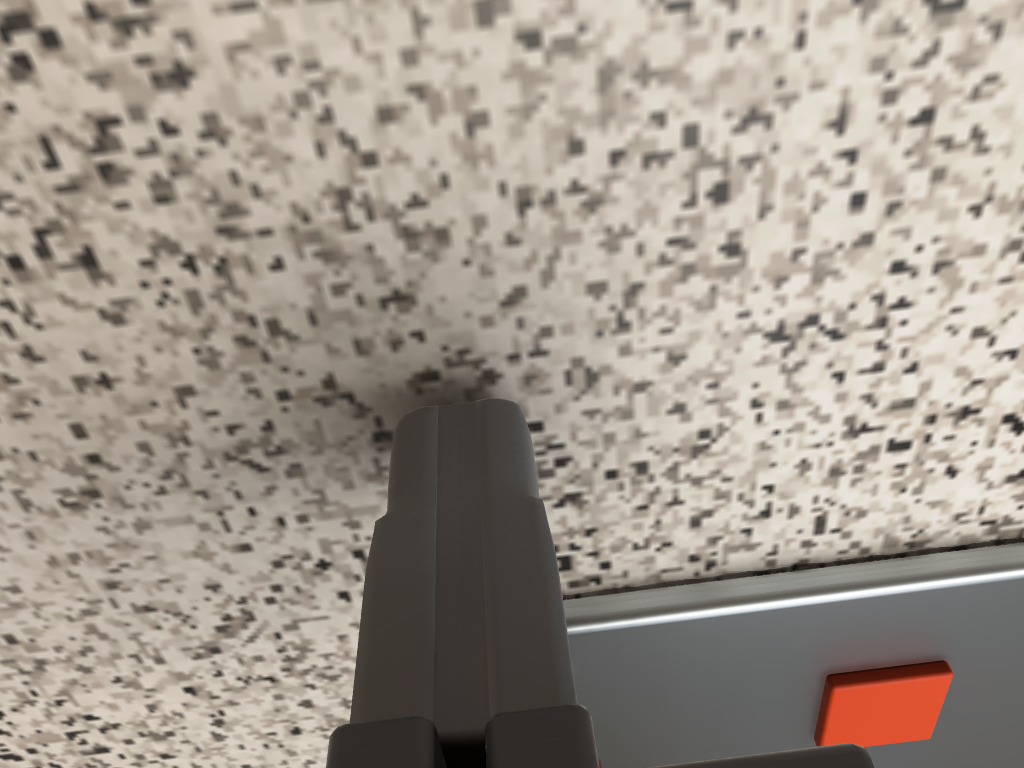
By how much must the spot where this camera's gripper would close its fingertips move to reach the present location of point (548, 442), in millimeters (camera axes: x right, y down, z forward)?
(14, 1, 11)

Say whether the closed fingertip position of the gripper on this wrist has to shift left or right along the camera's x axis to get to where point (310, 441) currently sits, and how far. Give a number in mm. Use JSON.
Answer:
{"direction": "left", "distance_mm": 27}

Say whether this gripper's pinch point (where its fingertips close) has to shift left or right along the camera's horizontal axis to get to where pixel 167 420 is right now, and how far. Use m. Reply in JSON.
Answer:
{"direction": "left", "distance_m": 0.049}

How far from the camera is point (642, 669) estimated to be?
169mm

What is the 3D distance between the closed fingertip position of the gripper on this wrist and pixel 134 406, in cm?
5.4

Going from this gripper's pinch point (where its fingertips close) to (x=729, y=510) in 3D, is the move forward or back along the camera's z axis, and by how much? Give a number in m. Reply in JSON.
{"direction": "forward", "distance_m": 0.024}

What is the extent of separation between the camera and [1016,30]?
10.4cm

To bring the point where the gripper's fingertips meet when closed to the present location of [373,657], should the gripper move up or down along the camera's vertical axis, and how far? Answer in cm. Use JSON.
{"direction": "down", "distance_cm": 2.1}

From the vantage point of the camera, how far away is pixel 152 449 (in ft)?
0.446

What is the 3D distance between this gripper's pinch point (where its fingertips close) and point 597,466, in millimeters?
28

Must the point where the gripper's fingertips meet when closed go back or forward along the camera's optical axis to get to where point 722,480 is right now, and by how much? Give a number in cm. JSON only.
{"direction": "forward", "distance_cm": 1.9}

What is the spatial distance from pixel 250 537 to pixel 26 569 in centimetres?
4.3

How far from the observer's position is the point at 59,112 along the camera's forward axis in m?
0.103

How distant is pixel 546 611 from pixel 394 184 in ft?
0.197

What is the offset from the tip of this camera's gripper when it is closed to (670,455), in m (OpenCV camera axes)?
(0.036, 0.003, 0.014)

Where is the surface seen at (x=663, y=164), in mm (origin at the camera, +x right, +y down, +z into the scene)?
(21, -30, 112)

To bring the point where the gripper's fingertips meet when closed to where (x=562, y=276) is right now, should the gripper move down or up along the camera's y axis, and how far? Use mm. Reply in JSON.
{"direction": "up", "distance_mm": 25}

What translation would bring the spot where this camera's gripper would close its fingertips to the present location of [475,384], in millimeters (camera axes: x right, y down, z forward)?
(2, -9, 2)

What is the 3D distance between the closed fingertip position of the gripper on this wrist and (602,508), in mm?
35

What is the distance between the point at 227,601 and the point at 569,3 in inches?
4.93
